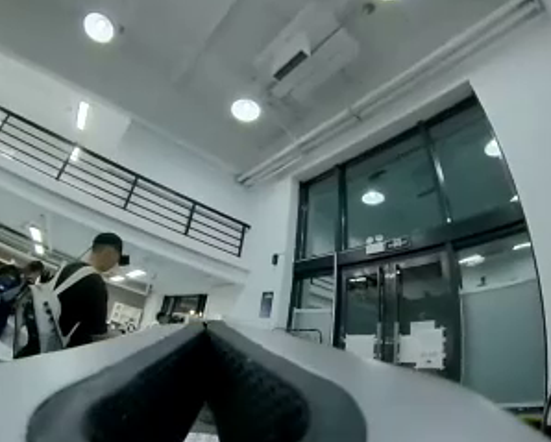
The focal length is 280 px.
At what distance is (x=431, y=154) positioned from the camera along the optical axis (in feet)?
12.452

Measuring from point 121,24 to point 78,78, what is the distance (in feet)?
4.286

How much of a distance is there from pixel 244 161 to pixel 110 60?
3.338 m

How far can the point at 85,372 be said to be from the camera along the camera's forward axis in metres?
0.058

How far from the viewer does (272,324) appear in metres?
4.583

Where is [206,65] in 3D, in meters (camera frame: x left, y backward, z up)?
(1.010, -3.909, 2.460)

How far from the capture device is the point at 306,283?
4.859m

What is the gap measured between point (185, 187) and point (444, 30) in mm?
4901

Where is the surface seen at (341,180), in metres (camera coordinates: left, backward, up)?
(-1.137, -4.866, 0.681)

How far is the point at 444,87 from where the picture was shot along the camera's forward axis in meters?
3.407

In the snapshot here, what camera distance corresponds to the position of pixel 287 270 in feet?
16.009

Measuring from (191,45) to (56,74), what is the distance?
7.948 ft

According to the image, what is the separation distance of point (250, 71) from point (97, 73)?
267.1 centimetres

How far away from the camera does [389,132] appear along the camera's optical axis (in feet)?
13.640

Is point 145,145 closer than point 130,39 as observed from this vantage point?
No

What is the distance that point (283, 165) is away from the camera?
5279 mm

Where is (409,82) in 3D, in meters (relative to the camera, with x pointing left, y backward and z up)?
(-1.945, -3.617, 1.851)

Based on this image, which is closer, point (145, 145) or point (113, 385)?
point (113, 385)

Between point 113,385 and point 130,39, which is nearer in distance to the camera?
point 113,385

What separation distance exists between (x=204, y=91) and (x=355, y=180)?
116.54 inches

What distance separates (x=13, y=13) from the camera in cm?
248.9
